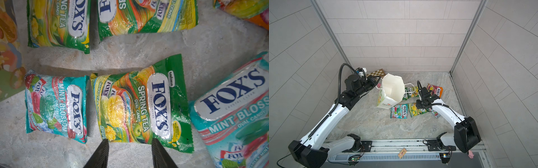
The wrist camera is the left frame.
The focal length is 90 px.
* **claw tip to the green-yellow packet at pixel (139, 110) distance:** 6.2 centimeters.
